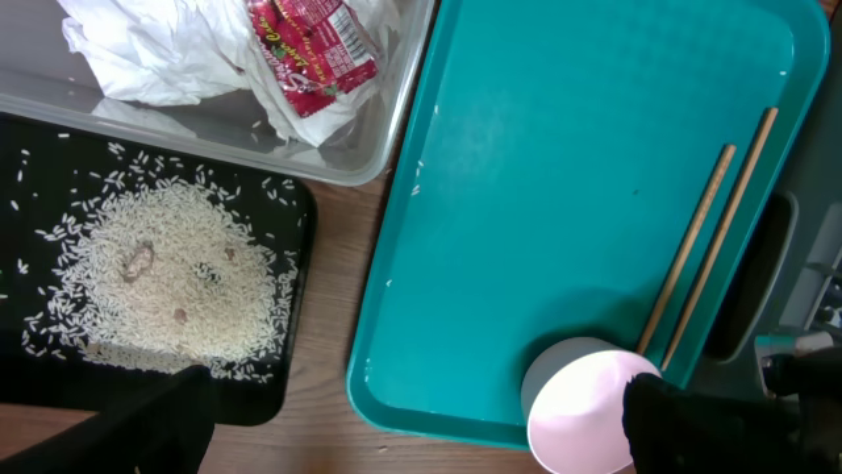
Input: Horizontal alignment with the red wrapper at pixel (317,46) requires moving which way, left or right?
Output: left
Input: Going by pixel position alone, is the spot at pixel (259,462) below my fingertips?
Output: yes
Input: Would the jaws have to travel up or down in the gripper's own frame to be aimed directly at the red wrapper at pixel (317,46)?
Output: up
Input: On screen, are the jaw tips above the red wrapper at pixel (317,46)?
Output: no
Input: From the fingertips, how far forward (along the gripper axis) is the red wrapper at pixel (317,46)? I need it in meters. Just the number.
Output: 0.214
